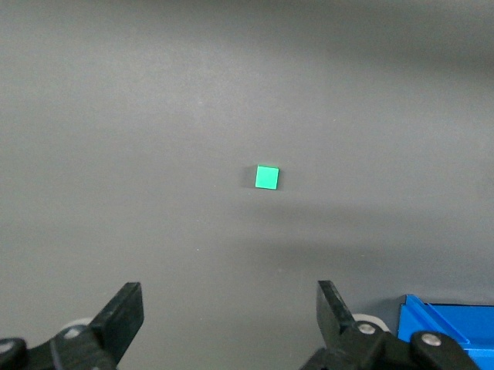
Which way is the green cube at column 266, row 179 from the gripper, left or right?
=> Right.
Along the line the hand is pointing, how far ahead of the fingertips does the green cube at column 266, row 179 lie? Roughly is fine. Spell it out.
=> Thirty-six centimetres.
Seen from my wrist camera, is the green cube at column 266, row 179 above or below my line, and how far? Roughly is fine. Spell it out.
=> Up by five centimetres.
